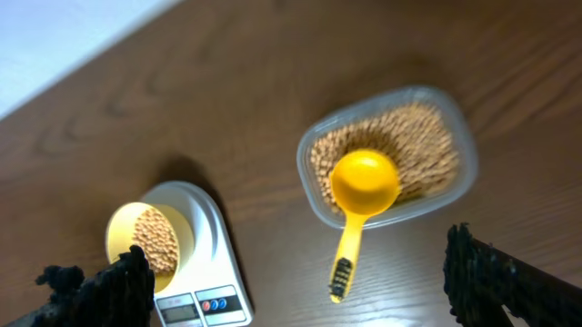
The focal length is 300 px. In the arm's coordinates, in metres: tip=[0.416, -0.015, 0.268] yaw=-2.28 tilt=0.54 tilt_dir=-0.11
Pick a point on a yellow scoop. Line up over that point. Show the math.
Yellow scoop: pixel (365, 173)
Spot straight below the gripper: (358, 199)
Error right in the picture ≈ 0.006 m
Error up in the picture ≈ 0.025 m
Picture right, in the arm's axes = (cos(yaw), sin(yaw)) = (cos(-2.28), sin(-2.28)) = (-0.651, -0.759)
Picture up, in the arm's axes = (-sin(yaw), cos(yaw)) = (0.759, -0.651)
Move = error right * picture right + error up * picture up = 0.006 * (-0.651, -0.759) + 0.025 * (0.759, -0.651) = (0.015, -0.021) m
New position = tip + move = (0.416, -0.015) + (0.015, -0.021) = (0.431, -0.036) m
Length of the move = sqrt(0.015^2 + (-0.021)^2) = 0.026 m
Lined up before the move (within 0.02 m)? 0.026 >= 0.02, so no
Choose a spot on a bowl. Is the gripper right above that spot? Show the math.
Bowl: pixel (124, 218)
Spot straight below the gripper: (358, 199)
Error right in the picture ≈ -0.307 m
Error up in the picture ≈ -0.039 m
Picture right, in the arm's axes = (cos(yaw), sin(yaw)) = (cos(-2.28), sin(-2.28)) = (-0.651, -0.759)
Picture up, in the arm's axes = (-sin(yaw), cos(yaw)) = (0.759, -0.651)
Move = error right * picture right + error up * picture up = -0.307 * (-0.651, -0.759) + (-0.039) * (0.759, -0.651) = (0.170, 0.258) m
New position = tip + move = (0.416, -0.015) + (0.170, 0.258) = (0.586, 0.243) m
Length of the move = sqrt(0.170^2 + 0.258^2) = 0.309 m
Lined up (within 0.02 m)? 0.309 >= 0.02, so no
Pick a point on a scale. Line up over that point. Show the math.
Scale: pixel (203, 301)
Spot straight below the gripper: (358, 199)
Error right in the picture ≈ -0.221 m
Error up in the picture ≈ -0.162 m
Picture right, in the arm's axes = (cos(yaw), sin(yaw)) = (cos(-2.28), sin(-2.28)) = (-0.651, -0.759)
Picture up, in the arm's axes = (-sin(yaw), cos(yaw)) = (0.759, -0.651)
Move = error right * picture right + error up * picture up = -0.221 * (-0.651, -0.759) + (-0.162) * (0.759, -0.651) = (0.021, 0.273) m
New position = tip + move = (0.416, -0.015) + (0.021, 0.273) = (0.437, 0.258) m
Length of the move = sqrt(0.021^2 + 0.273^2) = 0.274 m
Lined up before the move (within 0.02 m)? 0.274 >= 0.02, so no
